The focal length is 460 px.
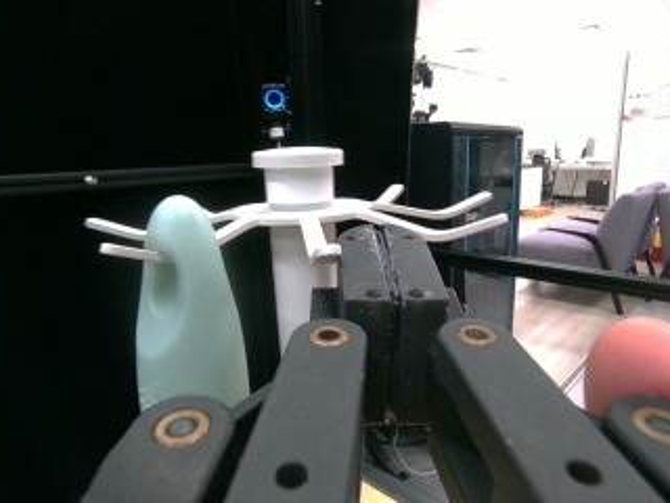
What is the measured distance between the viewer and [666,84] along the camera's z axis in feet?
11.69

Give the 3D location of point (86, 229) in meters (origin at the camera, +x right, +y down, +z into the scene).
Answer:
(-0.560, -0.050, 1.046)

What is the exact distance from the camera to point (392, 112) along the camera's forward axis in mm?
1276

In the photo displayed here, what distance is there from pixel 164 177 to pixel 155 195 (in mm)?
55

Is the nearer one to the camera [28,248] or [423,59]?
[28,248]

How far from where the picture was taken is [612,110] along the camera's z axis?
13.067 feet

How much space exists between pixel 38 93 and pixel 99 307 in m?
0.48

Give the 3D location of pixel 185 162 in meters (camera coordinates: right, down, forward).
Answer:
(-0.388, -0.232, 1.200)

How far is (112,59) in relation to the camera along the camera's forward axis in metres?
1.04

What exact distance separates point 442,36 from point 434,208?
13.481 ft

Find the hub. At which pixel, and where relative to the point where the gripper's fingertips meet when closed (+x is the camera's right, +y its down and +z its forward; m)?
(300,172), offset (-0.022, -0.029, 0.018)

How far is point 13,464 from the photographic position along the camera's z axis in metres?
1.02

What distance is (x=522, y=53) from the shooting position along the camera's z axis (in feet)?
14.45

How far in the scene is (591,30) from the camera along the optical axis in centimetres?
397.8

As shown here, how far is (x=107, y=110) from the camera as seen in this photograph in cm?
104.8

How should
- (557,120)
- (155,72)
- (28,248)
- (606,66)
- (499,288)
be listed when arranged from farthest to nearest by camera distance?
1. (557,120)
2. (606,66)
3. (499,288)
4. (155,72)
5. (28,248)

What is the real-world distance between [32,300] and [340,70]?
3.275ft

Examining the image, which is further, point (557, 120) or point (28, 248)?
point (557, 120)

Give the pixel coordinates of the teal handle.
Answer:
(187, 304)
